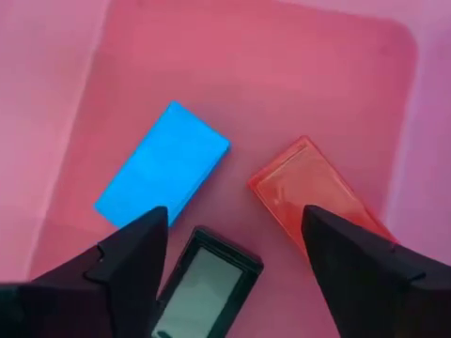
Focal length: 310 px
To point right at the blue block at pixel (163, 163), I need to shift 32 mm left and 9 mm up.
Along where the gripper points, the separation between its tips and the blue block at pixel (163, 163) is 34 mm.
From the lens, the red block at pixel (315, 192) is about 134 mm away.
